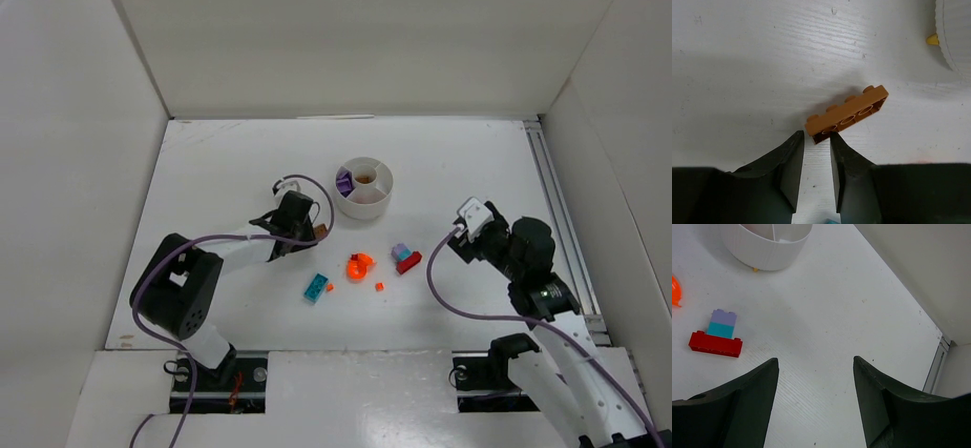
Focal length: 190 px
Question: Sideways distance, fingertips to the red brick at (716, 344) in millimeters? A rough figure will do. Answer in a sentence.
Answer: It comes to 140 mm left.

